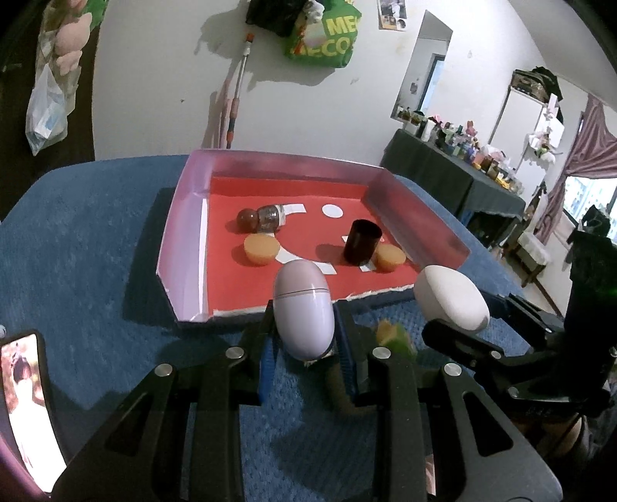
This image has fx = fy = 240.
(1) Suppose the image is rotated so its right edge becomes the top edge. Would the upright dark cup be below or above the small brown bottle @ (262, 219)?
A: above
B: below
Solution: A
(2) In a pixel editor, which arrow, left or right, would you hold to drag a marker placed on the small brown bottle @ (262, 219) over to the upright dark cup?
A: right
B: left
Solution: A
